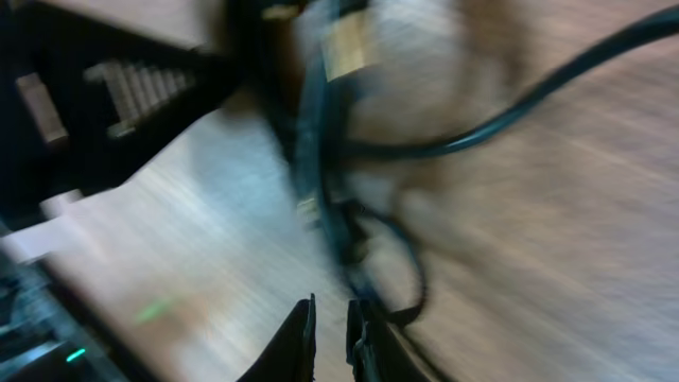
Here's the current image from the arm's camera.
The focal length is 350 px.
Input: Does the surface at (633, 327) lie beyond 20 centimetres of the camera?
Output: no
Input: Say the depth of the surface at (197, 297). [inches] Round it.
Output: ~10 inches
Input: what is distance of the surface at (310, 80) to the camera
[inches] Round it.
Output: ~6 inches
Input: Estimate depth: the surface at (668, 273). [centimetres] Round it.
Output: ~11 centimetres
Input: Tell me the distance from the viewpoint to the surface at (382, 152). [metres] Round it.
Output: ~0.15 metres
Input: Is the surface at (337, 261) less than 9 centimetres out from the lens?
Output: no
